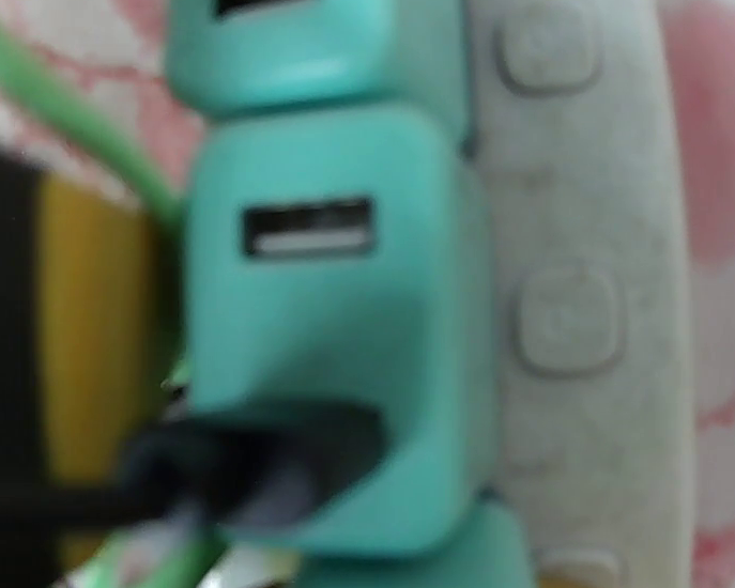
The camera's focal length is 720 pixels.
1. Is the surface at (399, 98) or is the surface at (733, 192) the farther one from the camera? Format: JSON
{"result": "surface at (733, 192)"}
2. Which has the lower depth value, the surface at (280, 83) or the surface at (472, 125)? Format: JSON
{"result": "surface at (280, 83)"}
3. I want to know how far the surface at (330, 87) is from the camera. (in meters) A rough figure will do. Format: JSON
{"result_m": 0.06}
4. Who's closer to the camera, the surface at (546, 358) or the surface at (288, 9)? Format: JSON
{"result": "surface at (288, 9)"}
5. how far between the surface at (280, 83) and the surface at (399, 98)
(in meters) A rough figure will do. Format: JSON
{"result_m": 0.01}
